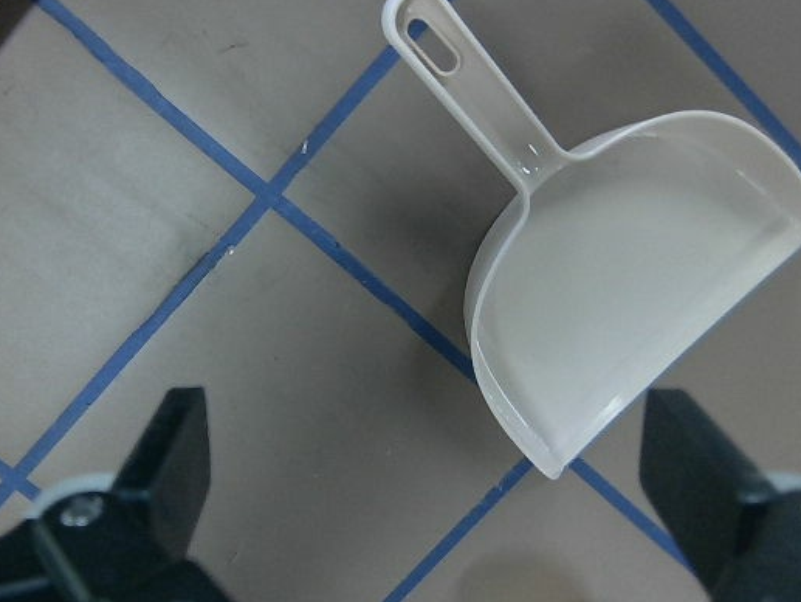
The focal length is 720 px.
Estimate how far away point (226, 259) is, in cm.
42.1
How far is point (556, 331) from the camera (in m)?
0.448
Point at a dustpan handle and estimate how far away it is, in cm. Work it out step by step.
Position in the image: (462, 75)
Edges: (445, 105), (494, 65)
Span in pixels = sqrt((494 - 445)**2 + (105 - 65)**2) = 63 px
Physical span ~ 3.8 cm
Depth = focal length * physical span / span in pixels = 720 * 3.8 / 63 = 43.4 cm
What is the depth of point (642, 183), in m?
0.443
